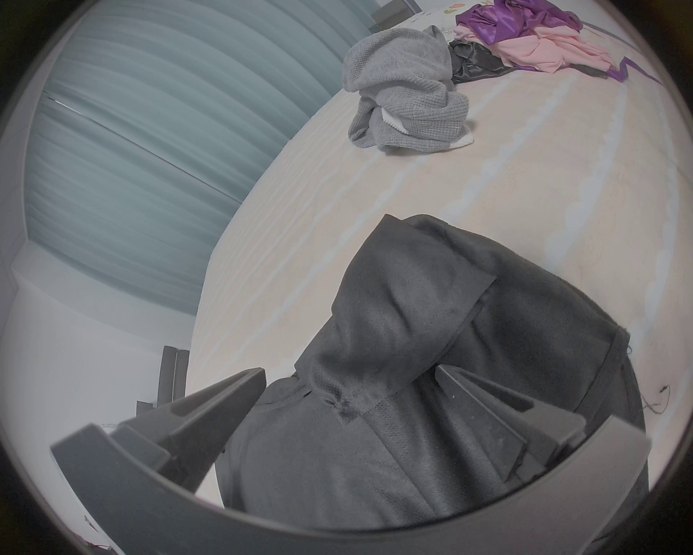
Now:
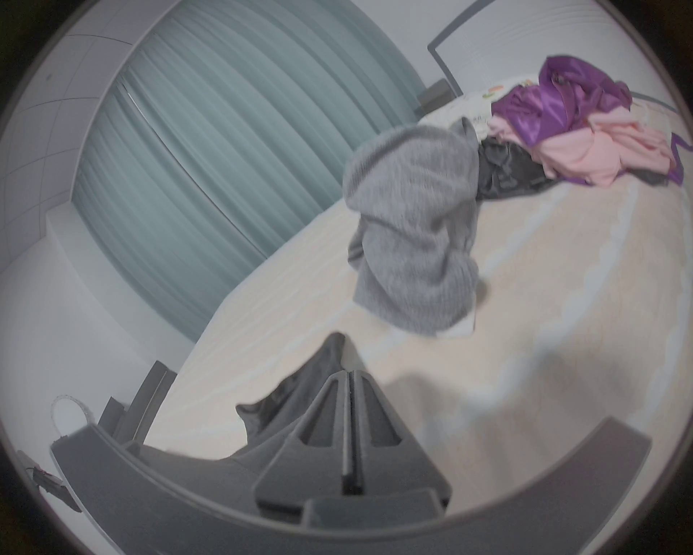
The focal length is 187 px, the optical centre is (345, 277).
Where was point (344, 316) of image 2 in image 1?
[368, 171]
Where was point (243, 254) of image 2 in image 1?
[216, 207]
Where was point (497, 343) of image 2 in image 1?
[492, 142]
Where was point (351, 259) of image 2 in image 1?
[355, 140]
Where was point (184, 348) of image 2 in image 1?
[188, 324]
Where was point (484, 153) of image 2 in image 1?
[454, 51]
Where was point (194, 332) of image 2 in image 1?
[192, 305]
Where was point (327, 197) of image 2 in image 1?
[292, 125]
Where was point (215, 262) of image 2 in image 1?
[190, 225]
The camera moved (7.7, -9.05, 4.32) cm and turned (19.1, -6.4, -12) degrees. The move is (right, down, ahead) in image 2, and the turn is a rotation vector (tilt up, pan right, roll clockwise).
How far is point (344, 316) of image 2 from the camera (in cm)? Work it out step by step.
Same point in image 1: (368, 171)
Lens distortion: too large to triangulate
Depth by eye: about 20.5 cm
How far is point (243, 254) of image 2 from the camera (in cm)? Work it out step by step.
Same point in image 1: (216, 207)
Lens distortion: too large to triangulate
Depth by eye: about 138.9 cm
